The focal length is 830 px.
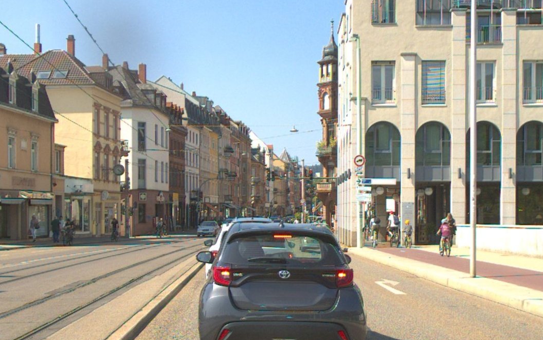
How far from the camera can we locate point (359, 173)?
1729 inches

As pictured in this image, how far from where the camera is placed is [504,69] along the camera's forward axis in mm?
47607

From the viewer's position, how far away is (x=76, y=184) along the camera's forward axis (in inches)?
2564

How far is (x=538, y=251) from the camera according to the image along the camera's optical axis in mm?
28687

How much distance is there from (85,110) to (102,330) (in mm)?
60304

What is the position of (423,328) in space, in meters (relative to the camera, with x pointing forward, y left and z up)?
(12.11, -2.23, -2.22)

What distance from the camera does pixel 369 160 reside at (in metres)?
47.9

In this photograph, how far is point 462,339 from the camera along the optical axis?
10980mm

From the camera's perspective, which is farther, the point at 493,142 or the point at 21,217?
the point at 21,217

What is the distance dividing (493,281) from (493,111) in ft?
99.7

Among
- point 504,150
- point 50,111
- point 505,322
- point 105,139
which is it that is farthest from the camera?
point 105,139

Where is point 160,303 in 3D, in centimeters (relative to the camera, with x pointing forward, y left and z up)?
(1421, 191, -219)

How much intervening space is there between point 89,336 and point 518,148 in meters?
41.1

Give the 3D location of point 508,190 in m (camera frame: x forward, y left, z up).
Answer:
(47.27, -13.45, -1.12)

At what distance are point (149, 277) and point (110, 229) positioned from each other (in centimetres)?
5373

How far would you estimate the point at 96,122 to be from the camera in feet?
231

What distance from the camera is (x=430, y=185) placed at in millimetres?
56309

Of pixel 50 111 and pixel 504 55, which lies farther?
pixel 50 111

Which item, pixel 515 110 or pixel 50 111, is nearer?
pixel 515 110

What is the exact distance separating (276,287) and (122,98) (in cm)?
7028

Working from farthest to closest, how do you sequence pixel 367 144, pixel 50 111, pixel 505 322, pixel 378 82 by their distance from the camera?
pixel 50 111 > pixel 378 82 > pixel 367 144 > pixel 505 322

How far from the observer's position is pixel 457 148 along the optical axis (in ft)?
156

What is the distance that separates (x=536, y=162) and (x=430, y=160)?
603 centimetres
